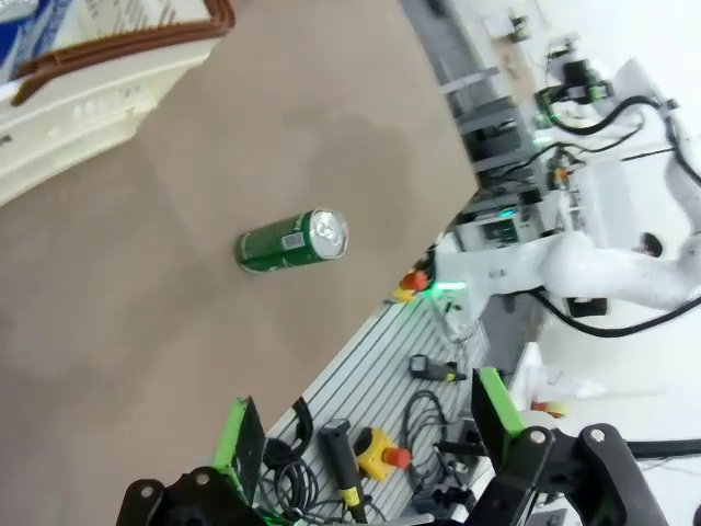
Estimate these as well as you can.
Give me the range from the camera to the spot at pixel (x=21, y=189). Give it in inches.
About 10.2 in.
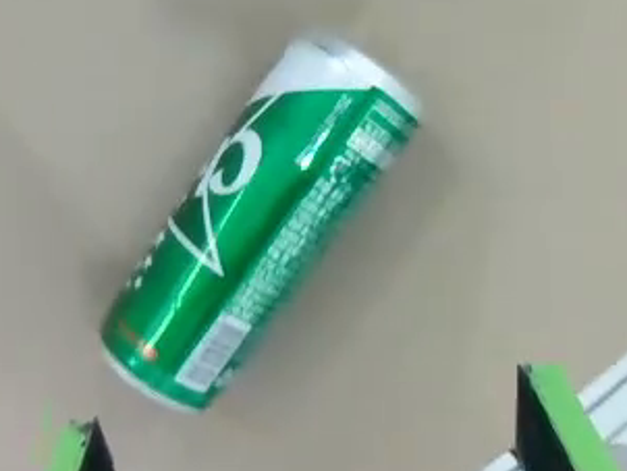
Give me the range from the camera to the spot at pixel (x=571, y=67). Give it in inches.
About 11.8 in.
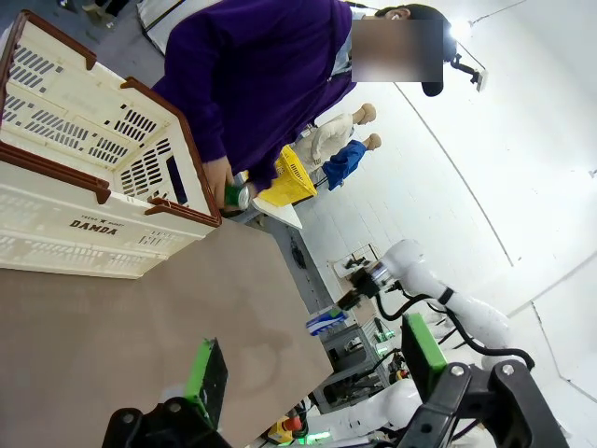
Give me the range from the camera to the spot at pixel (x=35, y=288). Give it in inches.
About 13.9 in.
